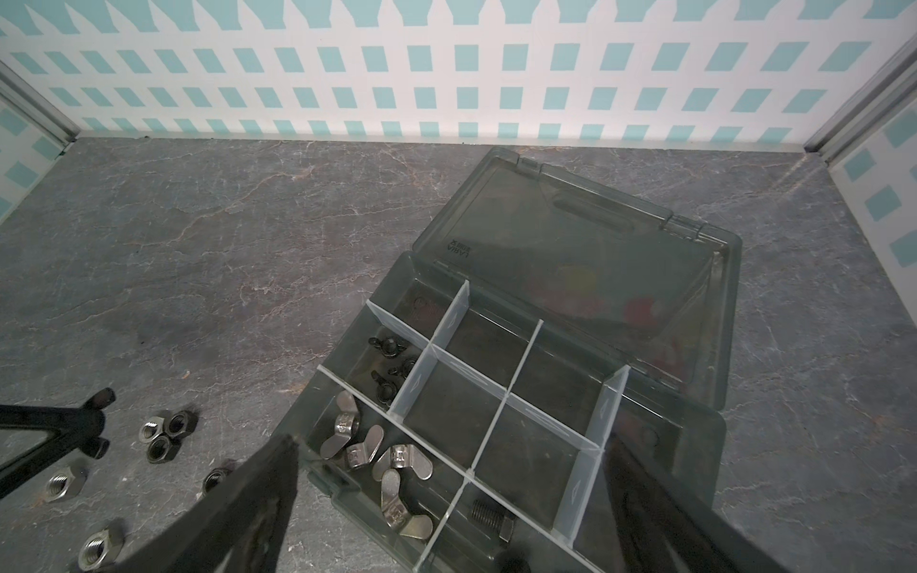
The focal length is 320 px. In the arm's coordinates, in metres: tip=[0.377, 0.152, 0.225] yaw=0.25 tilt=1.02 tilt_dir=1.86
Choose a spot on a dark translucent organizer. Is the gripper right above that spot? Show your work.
Dark translucent organizer: at (342, 488)
Spot straight below the gripper: (469, 479)
Offset right in the image ≈ -0.097 m
Offset up in the image ≈ -0.006 m
Image right, in the arm's axes = (cos(yaw), sin(yaw)) = (cos(0.25), sin(0.25)) = (0.969, 0.247)
Image up, in the arm's axes = (-sin(yaw), cos(yaw)) = (-0.247, 0.969)
Move = offset right · image right + offset up · image up = -0.097 · (0.969, 0.247) + (-0.006) · (-0.247, 0.969) = (-0.093, -0.030) m
Target = tip + move = (0.377, 0.152) + (-0.093, -0.030) = (0.284, 0.122) m
Length of the move = √((-0.093)² + (-0.030)²) = 0.098 m
Lined up (within 0.02 m)? 0.098 ≥ 0.02, so no
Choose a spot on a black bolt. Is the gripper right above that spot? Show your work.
Black bolt: at (491, 516)
Spot straight below the gripper: (469, 479)
Offset right in the image ≈ 0.015 m
Offset up in the image ≈ -0.022 m
Image right, in the arm's axes = (cos(yaw), sin(yaw)) = (cos(0.25), sin(0.25)) = (0.969, 0.247)
Image up, in the arm's axes = (-sin(yaw), cos(yaw)) = (-0.247, 0.969)
Move = offset right · image right + offset up · image up = 0.015 · (0.969, 0.247) + (-0.022) · (-0.247, 0.969) = (0.020, -0.018) m
Target = tip + move = (0.377, 0.152) + (0.020, -0.018) = (0.397, 0.134) m
Length of the move = √(0.020² + (-0.018)²) = 0.027 m
Lined up (within 0.02 m)? 0.027 ≥ 0.02, so no
